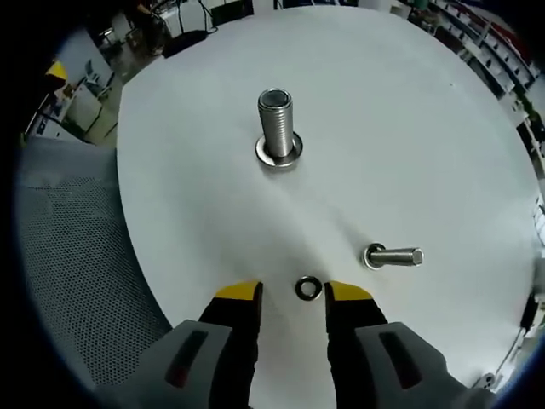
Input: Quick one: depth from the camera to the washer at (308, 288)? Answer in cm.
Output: ~12.2 cm.
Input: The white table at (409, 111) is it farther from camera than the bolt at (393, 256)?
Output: Yes.
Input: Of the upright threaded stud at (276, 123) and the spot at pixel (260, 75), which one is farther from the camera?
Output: The spot at pixel (260, 75).
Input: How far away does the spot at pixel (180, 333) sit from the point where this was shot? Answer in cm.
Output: ~5.0 cm.
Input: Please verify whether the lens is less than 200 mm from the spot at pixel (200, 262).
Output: Yes.
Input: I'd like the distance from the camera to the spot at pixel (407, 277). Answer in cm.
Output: ~12.0 cm.
